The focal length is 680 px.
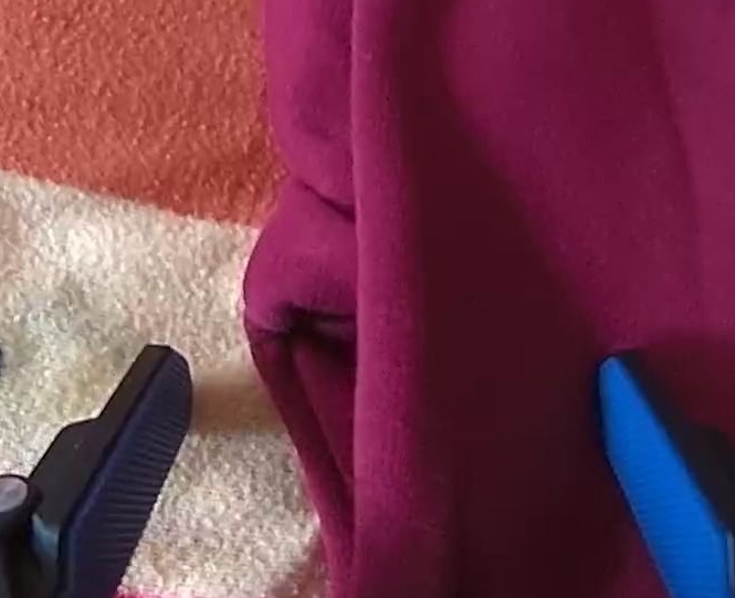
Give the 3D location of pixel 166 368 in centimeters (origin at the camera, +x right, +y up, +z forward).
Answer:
(-3.3, -1.2, 10.7)

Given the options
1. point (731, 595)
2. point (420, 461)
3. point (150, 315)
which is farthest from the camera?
point (150, 315)

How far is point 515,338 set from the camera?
11.5 centimetres

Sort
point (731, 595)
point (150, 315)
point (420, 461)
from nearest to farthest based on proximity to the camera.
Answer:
1. point (731, 595)
2. point (420, 461)
3. point (150, 315)

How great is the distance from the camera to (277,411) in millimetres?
130

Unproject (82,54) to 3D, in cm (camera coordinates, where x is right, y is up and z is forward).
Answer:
(-6.6, 5.3, 13.7)

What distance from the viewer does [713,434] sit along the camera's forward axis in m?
0.09

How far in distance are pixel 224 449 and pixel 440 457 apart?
0.142 feet

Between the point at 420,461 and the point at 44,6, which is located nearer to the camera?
the point at 420,461

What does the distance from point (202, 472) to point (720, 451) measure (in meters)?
0.09

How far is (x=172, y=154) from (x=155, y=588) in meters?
0.09

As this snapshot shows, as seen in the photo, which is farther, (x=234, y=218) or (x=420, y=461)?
(x=234, y=218)

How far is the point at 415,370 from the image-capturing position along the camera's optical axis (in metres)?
0.11

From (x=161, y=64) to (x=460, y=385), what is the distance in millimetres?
96

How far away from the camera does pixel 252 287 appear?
0.12 meters

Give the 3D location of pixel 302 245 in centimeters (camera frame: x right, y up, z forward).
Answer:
(-1.1, 0.9, 11.8)

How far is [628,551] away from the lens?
4.41 inches

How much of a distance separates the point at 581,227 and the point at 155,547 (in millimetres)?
101

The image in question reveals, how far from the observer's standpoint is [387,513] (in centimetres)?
10.3

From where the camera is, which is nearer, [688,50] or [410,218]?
[410,218]

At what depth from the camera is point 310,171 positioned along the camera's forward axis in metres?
0.12

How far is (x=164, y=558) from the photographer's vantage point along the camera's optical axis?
0.12m
